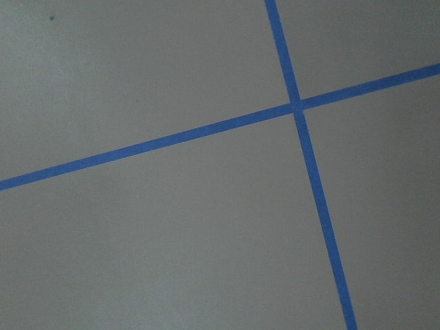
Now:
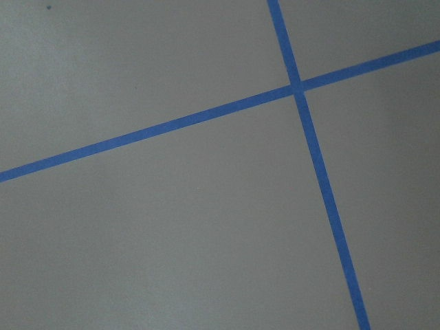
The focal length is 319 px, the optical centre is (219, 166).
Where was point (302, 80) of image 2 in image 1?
[301, 98]
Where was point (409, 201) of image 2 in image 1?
[403, 220]
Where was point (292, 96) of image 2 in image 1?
[291, 114]
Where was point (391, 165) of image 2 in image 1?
[387, 185]
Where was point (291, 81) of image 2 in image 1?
[290, 99]
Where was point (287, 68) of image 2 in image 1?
[287, 86]
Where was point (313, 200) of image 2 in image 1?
[309, 217]
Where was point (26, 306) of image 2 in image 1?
[25, 312]
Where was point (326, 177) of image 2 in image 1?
[323, 194]
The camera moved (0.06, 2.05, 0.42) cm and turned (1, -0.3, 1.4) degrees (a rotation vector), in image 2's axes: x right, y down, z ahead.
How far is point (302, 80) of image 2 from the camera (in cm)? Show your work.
Same point in image 1: (301, 98)
Lens distortion: small
With the camera's turn undone = (301, 98) rotated by (-1, 0.3, -1.4) degrees = (301, 102)
Shift in y = 102 − 80 = 22 px
Pixels from centre = 102 − 166 = -64 px
Depth = (focal length × move down − pixels from centre × move ahead) ÷ shift = (319 × 2.05 − (-64) × 0.42) ÷ 22 = (653.95 − (-26.88)) ÷ 22 = 680.83 ÷ 22 = 30.9 cm
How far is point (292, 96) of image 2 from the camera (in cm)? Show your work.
Same point in image 1: (291, 114)
Lens distortion: small
With the camera's turn undone = (291, 114) rotated by (-1, 0.3, -1.4) degrees = (291, 118)
Shift in y = 118 − 96 = 22 px
Pixels from centre = 118 − 166 = -48 px
Depth = (focal length × move down − pixels from centre × move ahead) ÷ shift = (319 × 2.05 − (-48) × 0.42) ÷ 22 = (653.95 − (-20.16)) ÷ 22 = 674.11 ÷ 22 = 30.6 cm
